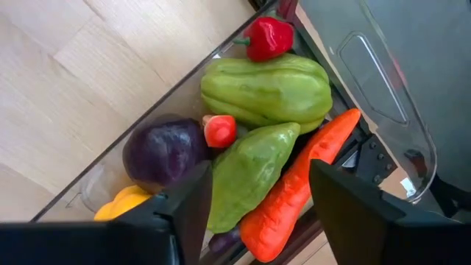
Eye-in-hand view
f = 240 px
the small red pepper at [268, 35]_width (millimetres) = 35
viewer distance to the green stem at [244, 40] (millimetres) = 180
